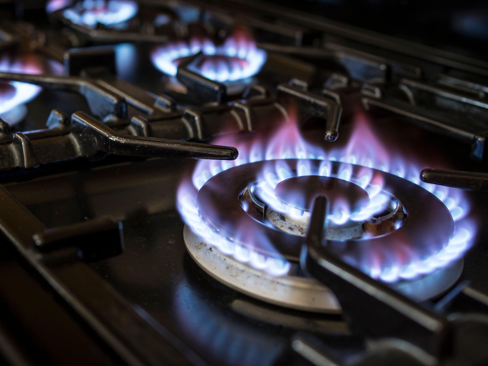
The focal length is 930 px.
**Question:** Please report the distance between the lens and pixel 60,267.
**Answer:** about 15.8 inches

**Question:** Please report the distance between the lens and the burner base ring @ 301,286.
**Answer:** about 16.4 inches

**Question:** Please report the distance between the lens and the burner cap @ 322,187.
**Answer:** about 18.3 inches

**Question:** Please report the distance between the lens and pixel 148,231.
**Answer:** about 19.3 inches

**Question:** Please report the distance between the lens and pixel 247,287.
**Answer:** about 16.8 inches

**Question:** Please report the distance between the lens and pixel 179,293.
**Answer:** about 17.2 inches

